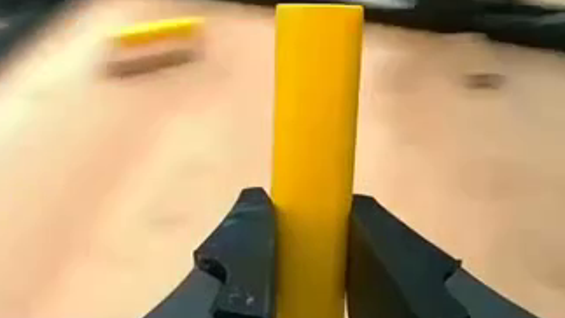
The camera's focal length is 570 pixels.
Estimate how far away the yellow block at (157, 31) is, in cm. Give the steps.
True span ~ 8.2 cm
Opposite edges: (110, 38), (202, 25)
Span in the image = sqrt((202 - 110)**2 + (38 - 25)**2) = 93 px
Distance = focal length * true span / span in the image = 570 * 8.2 / 93 = 50.3 cm
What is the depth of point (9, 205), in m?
0.350
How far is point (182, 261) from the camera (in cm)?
32.3
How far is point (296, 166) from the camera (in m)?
0.103
